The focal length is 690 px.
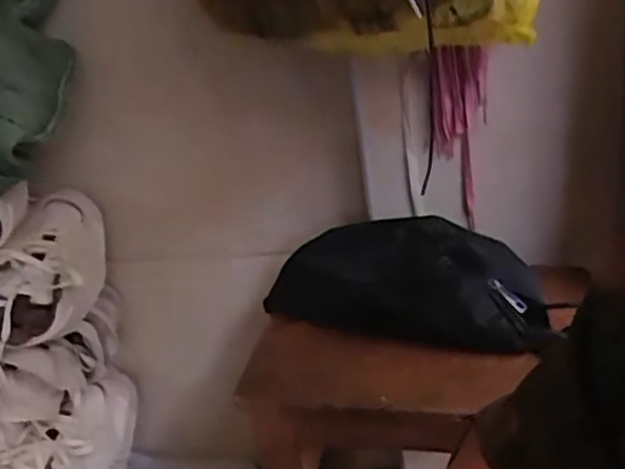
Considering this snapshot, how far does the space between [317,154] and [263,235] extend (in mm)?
186

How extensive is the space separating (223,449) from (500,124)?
74.5 centimetres

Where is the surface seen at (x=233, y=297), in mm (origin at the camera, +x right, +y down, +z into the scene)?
(-106, 85, 941)

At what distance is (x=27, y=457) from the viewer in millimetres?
834

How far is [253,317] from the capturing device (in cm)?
98.3

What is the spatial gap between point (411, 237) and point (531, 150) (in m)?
0.149

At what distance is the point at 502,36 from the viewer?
1.811 feet

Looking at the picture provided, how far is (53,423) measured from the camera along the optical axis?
863mm

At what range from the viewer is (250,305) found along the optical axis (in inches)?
37.83

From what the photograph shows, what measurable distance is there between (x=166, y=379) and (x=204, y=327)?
130mm

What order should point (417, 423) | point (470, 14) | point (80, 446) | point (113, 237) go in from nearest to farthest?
point (470, 14), point (417, 423), point (80, 446), point (113, 237)

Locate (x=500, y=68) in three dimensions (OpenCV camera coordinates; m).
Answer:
(0.175, -0.155, 0.637)

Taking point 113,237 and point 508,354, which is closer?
point 508,354

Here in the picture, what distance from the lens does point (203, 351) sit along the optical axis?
1024 millimetres

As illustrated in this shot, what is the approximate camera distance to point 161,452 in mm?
1149

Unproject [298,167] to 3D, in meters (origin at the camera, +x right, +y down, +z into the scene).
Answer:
(-0.021, -0.098, 1.012)

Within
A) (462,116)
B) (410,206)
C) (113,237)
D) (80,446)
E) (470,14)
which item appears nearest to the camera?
(470,14)

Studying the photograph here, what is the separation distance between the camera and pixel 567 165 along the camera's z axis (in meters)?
0.701

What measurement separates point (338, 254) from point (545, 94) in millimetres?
254

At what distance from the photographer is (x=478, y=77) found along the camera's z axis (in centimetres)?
65.0

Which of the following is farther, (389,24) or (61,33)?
(61,33)

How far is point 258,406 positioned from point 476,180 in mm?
319
